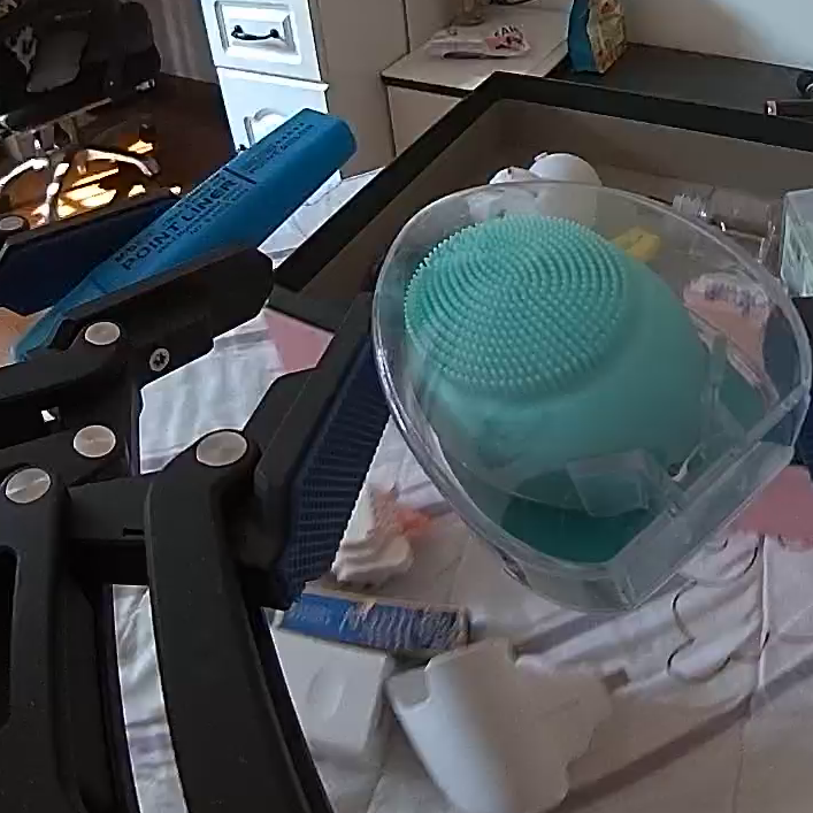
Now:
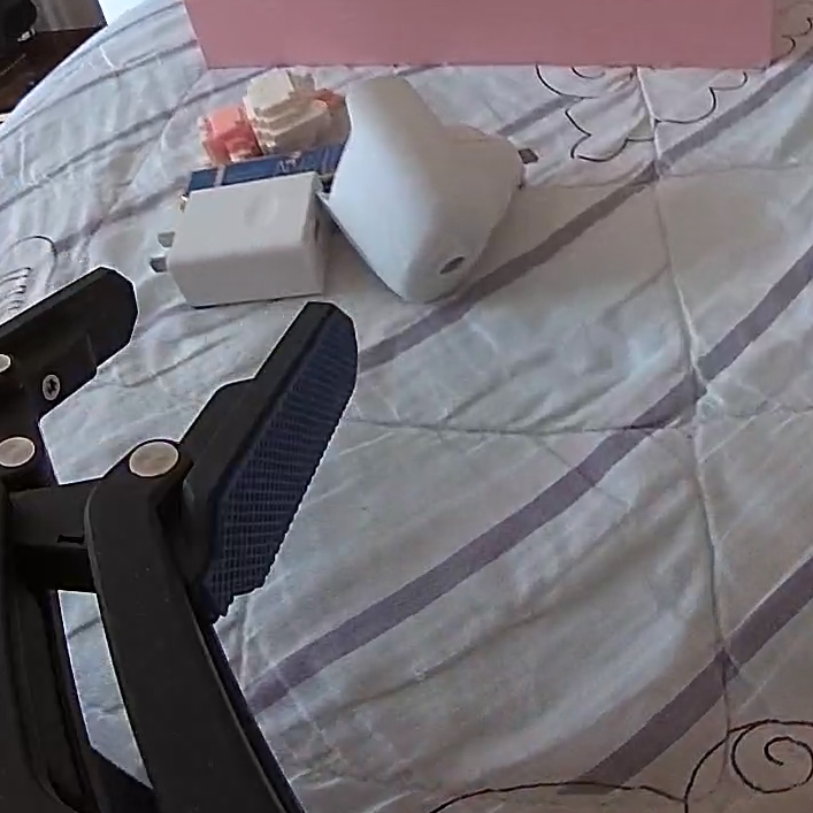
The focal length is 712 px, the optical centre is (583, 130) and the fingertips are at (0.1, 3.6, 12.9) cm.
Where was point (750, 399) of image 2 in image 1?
out of view
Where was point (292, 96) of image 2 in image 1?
[372, 533]
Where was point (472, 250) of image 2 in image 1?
[538, 803]
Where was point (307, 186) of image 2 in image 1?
[376, 678]
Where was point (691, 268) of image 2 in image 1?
out of view
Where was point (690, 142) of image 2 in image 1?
[796, 672]
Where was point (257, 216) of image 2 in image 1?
[318, 696]
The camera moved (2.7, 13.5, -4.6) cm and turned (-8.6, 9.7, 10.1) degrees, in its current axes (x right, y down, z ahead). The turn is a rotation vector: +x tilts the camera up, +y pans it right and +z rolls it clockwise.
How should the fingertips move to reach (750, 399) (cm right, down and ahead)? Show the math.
Same point in image 1: out of view, so can't triangulate
Depth ≈ 17.2 cm
Right of the camera ≈ 4.3 cm
Down from the camera ≈ 7.0 cm
Offset = (right, down, depth) - fingertips = (4.3, 7.0, 17.2) - (0.1, 3.6, 12.9) = (4.2, 3.4, 4.3) cm
Would the fingertips close on that exact spot? no
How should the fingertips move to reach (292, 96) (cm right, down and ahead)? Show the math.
Same point in image 1: (372, 533)
Lens distortion: too large to triangulate
Depth ≈ 25.9 cm
Right of the camera ≈ -11.3 cm
Down from the camera ≈ -1.3 cm
Offset = (right, down, depth) - fingertips = (-11.3, -1.3, 25.9) - (0.1, 3.6, 12.9) = (-11.4, -4.9, 13.0) cm
Would the fingertips close on that exact spot? no
